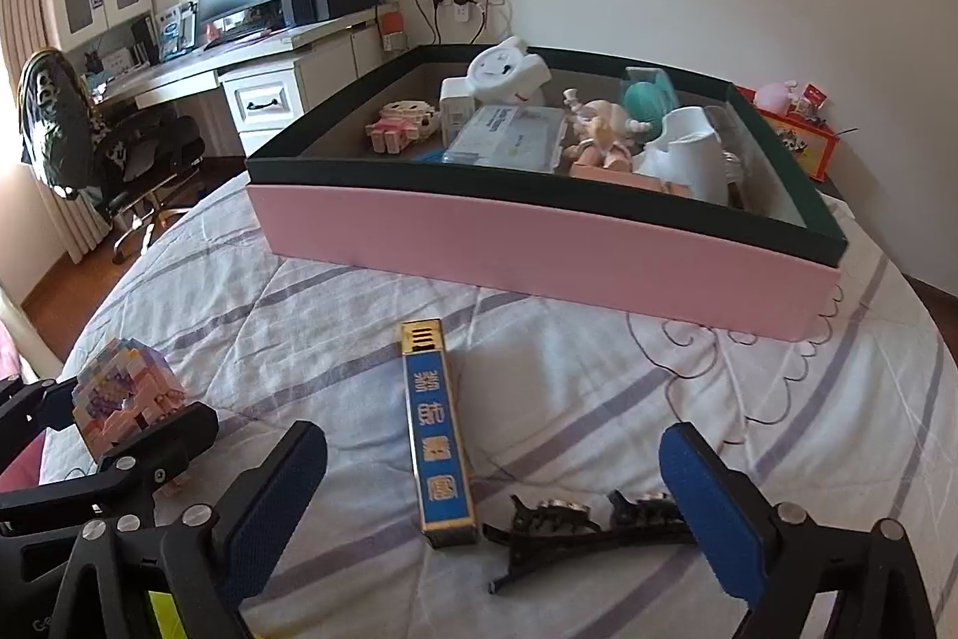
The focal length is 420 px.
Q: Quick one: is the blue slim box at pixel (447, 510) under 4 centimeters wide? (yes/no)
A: Yes.
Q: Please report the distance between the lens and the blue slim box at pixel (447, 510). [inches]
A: 4.1 inches.
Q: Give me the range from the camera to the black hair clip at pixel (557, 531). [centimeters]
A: 10.9 centimeters.
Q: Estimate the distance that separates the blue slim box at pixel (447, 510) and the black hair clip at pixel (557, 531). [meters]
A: 0.033 meters.
